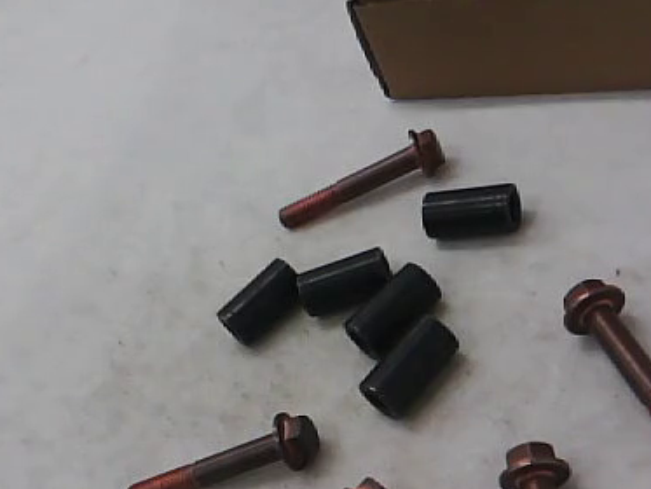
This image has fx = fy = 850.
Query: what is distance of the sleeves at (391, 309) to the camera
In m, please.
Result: 0.292 metres.
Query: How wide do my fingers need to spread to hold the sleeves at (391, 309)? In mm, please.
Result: 16 millimetres.
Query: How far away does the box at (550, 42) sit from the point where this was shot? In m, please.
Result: 0.322 metres.
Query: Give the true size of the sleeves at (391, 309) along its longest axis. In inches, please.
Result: 1.4 inches.
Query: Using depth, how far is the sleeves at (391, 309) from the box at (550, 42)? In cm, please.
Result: 12.3 centimetres.
